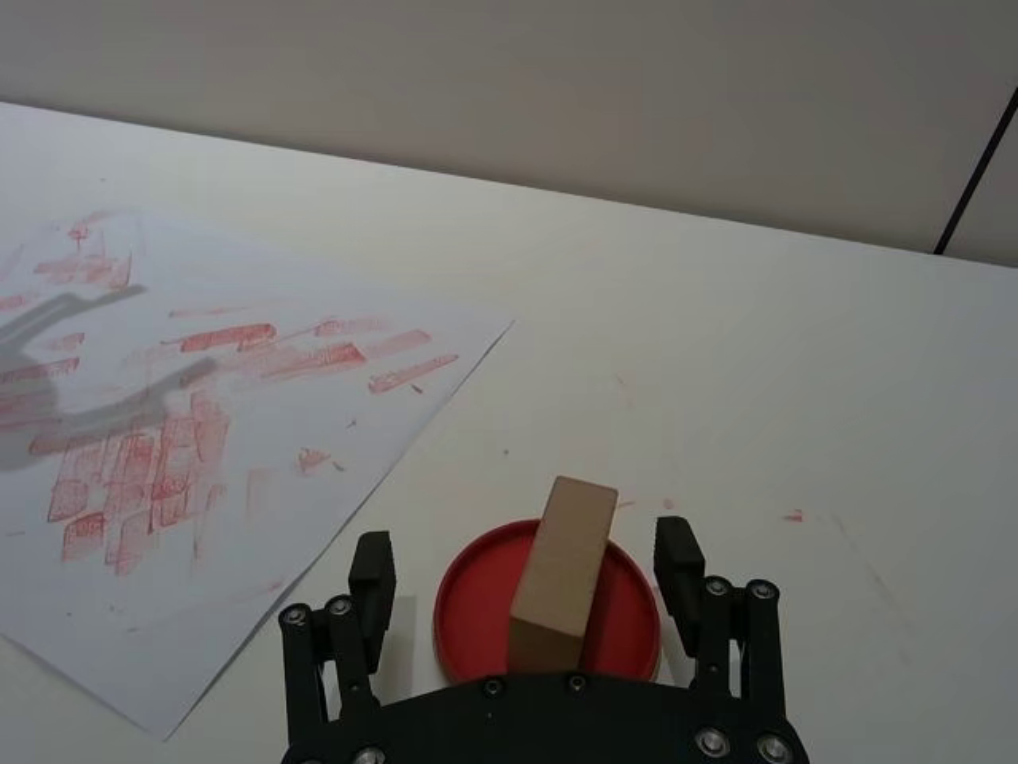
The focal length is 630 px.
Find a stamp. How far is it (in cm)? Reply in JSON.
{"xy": [563, 565], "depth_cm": 14.5}
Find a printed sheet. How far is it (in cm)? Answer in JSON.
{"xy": [317, 478], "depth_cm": 22.2}
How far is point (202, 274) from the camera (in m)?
0.321
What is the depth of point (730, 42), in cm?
34.4
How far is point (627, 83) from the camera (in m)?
0.372
